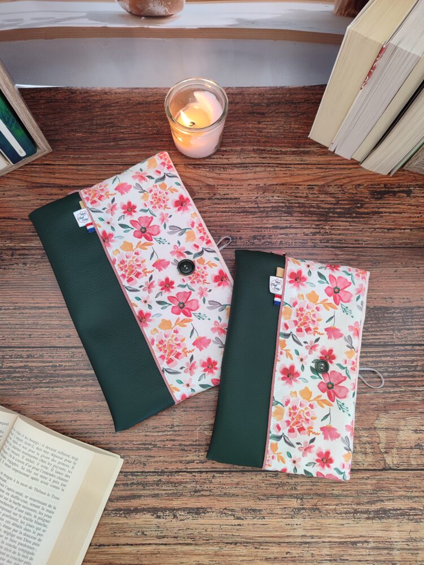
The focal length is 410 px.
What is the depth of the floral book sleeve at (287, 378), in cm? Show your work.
Edge pixels: (307, 260), (277, 472)
Physical size ≈ 24.5 cm
Apparent size = √((307 − 277)² + (472 − 260)²) = 214 px
Depth = focal length × physical size / apparent size = 410 × 24.5 / 214 = 46.9 cm
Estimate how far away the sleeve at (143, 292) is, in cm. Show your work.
Edge pixels: (103, 181), (191, 397)
Physical size ≈ 28.1 cm
Apparent size = √((191 − 103)² + (397 − 181)²) = 233 px
Depth = focal length × physical size / apparent size = 410 × 28.1 / 233 = 49.4 cm
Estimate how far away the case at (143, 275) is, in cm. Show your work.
Edge pixels: (99, 182), (193, 396)
Physical size ≈ 28.2 cm
Apparent size = √((193 − 99)² + (396 − 182)²) = 234 px
Depth = focal length × physical size / apparent size = 410 × 28.2 / 234 = 49.4 cm
